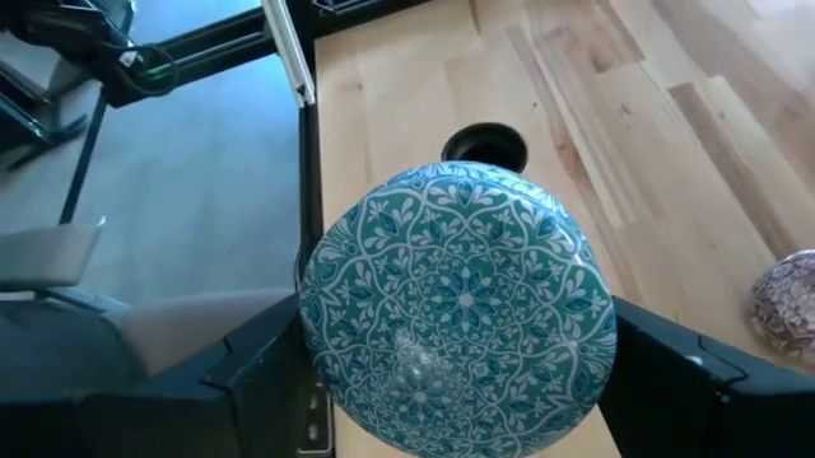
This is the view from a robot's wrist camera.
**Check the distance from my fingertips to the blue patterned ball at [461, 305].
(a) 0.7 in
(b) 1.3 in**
(b) 1.3 in

